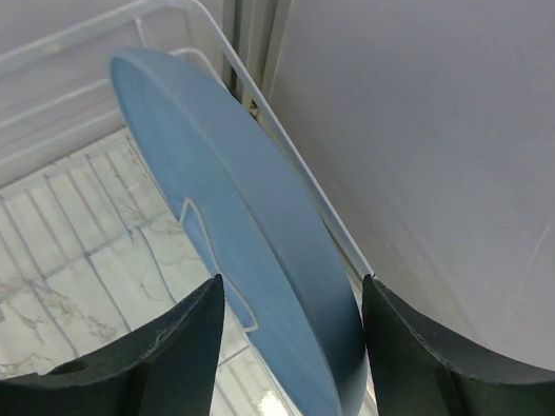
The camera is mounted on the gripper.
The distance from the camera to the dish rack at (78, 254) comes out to 289 mm.
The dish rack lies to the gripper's left.
